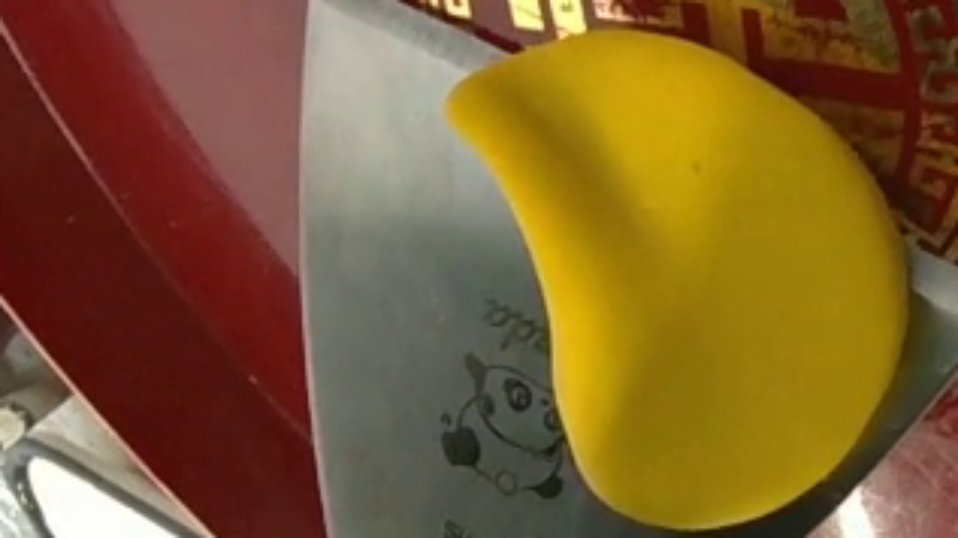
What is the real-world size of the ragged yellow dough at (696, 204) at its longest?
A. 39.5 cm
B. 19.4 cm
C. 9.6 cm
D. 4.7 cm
D
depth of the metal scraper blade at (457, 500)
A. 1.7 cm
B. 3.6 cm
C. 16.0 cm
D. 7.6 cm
C
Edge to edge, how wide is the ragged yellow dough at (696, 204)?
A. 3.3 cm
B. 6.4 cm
A
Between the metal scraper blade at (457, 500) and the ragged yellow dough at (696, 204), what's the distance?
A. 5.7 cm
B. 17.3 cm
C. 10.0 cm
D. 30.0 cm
A
